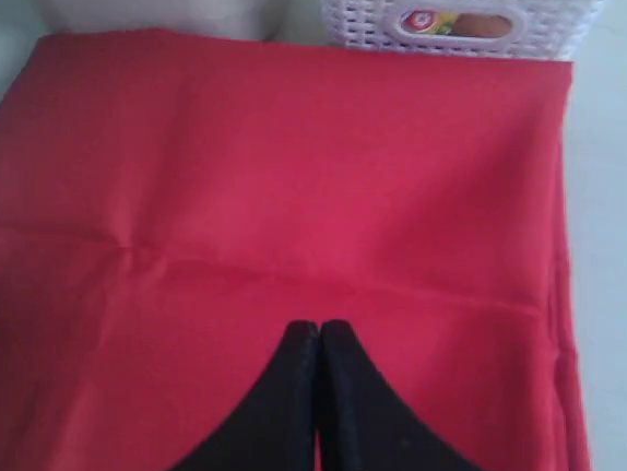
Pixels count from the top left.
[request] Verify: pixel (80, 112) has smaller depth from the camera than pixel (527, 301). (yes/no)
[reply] no
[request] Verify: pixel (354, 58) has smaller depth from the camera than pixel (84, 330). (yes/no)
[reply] no
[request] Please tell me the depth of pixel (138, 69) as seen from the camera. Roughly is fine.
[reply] 31 cm
